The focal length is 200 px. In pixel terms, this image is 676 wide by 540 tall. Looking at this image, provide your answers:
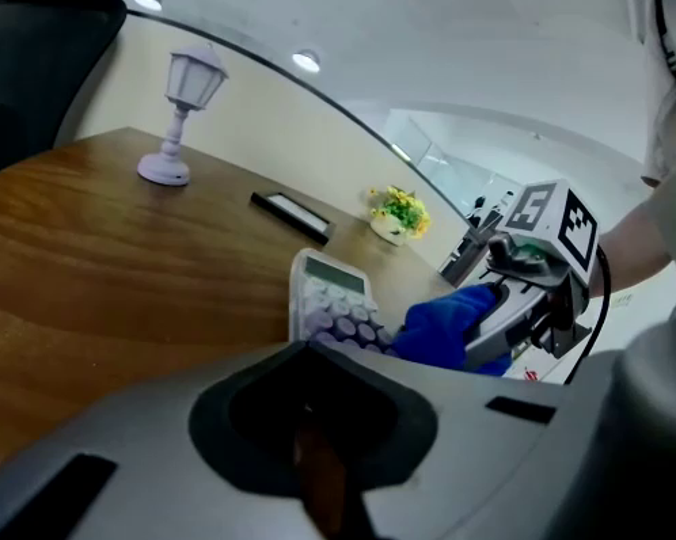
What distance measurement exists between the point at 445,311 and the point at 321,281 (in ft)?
0.367

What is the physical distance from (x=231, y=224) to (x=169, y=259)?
10.5cm

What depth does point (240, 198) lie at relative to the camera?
0.297m

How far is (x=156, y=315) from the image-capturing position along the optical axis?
0.317 ft

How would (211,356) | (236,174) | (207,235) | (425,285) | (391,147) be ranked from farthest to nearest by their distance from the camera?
1. (391,147)
2. (425,285)
3. (236,174)
4. (207,235)
5. (211,356)

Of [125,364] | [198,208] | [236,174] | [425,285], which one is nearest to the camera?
[125,364]

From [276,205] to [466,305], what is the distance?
0.979ft

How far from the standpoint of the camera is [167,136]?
0.177 meters

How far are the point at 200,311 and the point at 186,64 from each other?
26.6 centimetres

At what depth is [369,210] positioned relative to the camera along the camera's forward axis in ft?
2.423

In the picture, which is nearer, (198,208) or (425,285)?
(198,208)

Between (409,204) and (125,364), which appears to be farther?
(409,204)

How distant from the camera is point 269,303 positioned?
0.168m

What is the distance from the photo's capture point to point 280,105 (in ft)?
1.301

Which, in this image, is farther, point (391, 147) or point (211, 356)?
point (391, 147)

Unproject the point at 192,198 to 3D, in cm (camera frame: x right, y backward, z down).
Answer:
(-18.7, -21.2, -9.0)

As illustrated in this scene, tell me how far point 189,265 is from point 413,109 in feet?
11.586

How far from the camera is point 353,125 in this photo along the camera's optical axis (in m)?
0.514

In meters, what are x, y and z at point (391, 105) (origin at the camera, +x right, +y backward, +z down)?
(0.986, -2.730, -2.645)

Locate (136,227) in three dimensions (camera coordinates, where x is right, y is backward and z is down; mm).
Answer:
(-176, -125, -33)

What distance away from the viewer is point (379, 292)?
318 mm

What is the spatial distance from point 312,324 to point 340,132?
563mm

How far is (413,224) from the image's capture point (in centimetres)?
64.8
